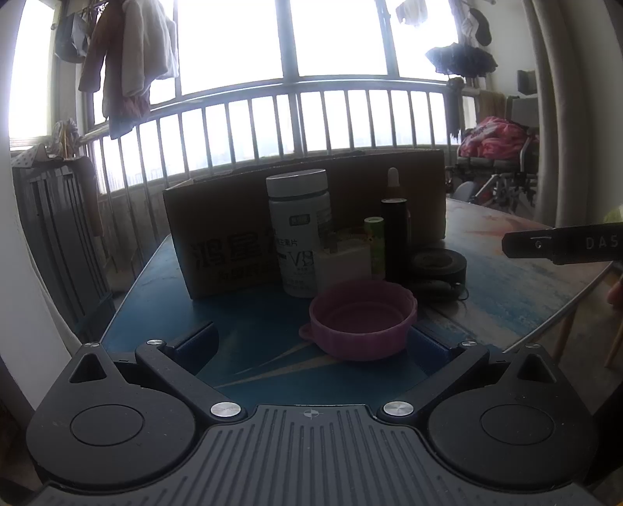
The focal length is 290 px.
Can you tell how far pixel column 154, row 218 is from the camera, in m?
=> 1.706 metres
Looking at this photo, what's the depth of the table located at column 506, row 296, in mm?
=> 195 millimetres
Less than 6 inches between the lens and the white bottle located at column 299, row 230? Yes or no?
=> No
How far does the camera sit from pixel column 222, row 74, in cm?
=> 166.2 centimetres
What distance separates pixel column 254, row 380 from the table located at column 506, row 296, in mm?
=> 197 millimetres
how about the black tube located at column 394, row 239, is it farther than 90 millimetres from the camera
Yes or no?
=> Yes
